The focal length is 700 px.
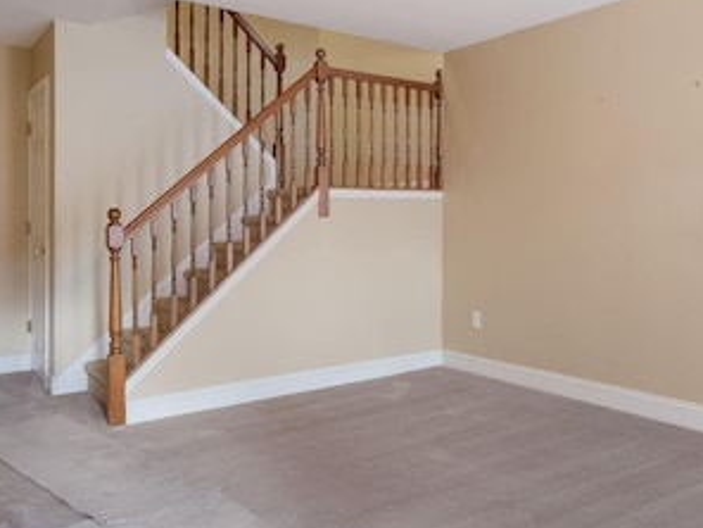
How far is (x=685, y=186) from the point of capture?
3.98 m

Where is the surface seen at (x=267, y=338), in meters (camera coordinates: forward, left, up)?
(5.14, 0.57, -0.52)

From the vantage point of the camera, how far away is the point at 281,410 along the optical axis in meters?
4.78

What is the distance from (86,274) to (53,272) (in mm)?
220

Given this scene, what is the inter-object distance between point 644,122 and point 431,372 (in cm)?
265

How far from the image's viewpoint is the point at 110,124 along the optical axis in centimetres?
553

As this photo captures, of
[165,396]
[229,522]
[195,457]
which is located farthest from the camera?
[165,396]

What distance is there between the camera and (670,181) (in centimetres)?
406

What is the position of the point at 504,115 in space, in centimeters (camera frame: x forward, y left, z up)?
(529, -120, 116)

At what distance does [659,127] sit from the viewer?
411 centimetres

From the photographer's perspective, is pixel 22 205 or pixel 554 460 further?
pixel 22 205

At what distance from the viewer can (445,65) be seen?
5.89 metres

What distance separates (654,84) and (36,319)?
495 cm

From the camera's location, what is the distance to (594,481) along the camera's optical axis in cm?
330

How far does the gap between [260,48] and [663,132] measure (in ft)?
11.5

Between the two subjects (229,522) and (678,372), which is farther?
(678,372)

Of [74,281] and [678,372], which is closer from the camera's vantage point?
[678,372]

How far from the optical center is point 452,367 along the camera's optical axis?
19.4 feet

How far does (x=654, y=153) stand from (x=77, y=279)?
4.20 metres

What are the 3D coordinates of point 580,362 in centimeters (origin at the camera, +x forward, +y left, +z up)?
(474, -159, -68)

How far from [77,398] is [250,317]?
1.34m

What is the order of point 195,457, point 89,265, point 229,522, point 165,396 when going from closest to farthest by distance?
point 229,522
point 195,457
point 165,396
point 89,265

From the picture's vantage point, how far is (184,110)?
5.81 m
